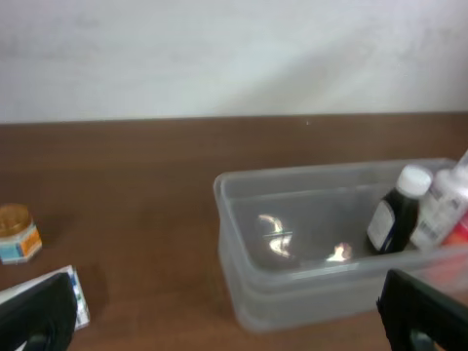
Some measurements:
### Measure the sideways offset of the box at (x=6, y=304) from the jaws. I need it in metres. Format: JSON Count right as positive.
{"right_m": -0.052}

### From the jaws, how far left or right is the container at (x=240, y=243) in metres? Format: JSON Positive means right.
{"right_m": 0.008}

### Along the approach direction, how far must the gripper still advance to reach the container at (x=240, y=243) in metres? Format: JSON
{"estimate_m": 0.135}

